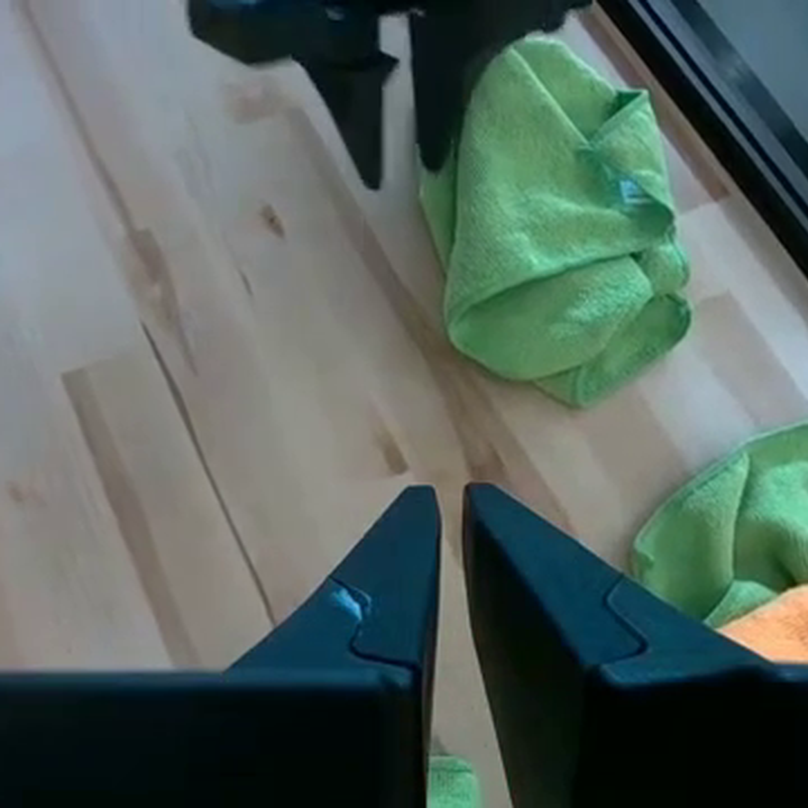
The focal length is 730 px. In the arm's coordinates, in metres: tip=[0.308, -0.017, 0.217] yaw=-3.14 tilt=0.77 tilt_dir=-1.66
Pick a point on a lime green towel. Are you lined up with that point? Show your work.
Lime green towel: pixel (568, 225)
Where the gripper would land, going straight down: (373, 646)
Error right in the picture ≈ 0.092 m
Error up in the picture ≈ 0.199 m
Picture right, in the arm's axes = (cos(yaw), sin(yaw)) = (cos(-3.14), sin(-3.14)) = (-1.000, -0.002)
Picture up, in the arm's axes = (-sin(yaw), cos(yaw)) = (0.002, -1.000)
Move = error right × picture right + error up × picture up = 0.092 × (-1.000, -0.002) + 0.199 × (0.002, -1.000) = (-0.092, -0.199) m
Target = tip + move = (0.308, -0.017) + (-0.092, -0.199) = (0.216, -0.216) m
Length of the move = √((-0.092)² + (-0.199)²) = 0.219 m
Lined up (within 0.02 m)? 0.219 ≥ 0.02, so no
